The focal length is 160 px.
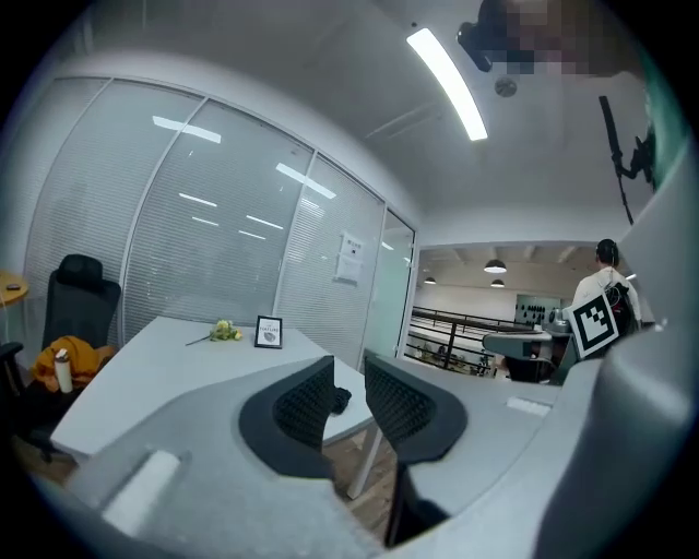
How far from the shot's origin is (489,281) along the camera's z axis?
3694 millimetres

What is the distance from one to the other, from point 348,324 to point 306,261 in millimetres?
838

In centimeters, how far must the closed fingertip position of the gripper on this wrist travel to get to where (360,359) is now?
205.4

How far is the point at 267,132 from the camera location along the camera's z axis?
3.483 feet

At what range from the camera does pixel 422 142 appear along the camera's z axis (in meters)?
1.950

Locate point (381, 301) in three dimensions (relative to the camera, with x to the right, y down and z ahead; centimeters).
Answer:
(44.3, 34.0, 218.9)

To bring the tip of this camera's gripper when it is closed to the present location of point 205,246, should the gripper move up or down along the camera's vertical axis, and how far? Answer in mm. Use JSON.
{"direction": "up", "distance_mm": 259}

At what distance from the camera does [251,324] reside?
3.647ft

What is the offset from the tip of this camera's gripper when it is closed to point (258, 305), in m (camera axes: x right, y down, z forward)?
(-0.694, 0.161, 1.036)

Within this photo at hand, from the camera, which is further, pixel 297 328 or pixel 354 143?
pixel 354 143

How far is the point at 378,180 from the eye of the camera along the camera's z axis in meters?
2.029

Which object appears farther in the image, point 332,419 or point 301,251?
point 301,251

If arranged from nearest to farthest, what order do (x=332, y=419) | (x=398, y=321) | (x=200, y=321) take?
1. (x=332, y=419)
2. (x=200, y=321)
3. (x=398, y=321)

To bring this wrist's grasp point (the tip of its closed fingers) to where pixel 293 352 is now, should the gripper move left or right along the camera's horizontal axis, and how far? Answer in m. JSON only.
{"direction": "left", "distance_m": 0.320}

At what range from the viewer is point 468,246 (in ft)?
7.809

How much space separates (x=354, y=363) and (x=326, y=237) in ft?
4.838

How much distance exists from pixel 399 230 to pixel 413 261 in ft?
2.006

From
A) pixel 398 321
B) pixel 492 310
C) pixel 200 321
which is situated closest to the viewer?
pixel 200 321

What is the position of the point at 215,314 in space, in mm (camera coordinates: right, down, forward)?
(-922, 265, 944)

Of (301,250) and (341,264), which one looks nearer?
(301,250)

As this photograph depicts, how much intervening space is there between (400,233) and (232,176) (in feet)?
7.411

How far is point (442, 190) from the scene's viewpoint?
2.722 metres

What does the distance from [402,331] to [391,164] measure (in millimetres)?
2673

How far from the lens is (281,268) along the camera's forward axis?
1.250 meters

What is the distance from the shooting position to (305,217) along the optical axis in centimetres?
137.6

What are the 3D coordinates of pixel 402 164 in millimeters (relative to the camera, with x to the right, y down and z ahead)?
(904, -1908, 2398)

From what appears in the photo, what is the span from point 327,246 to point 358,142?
4.869 feet
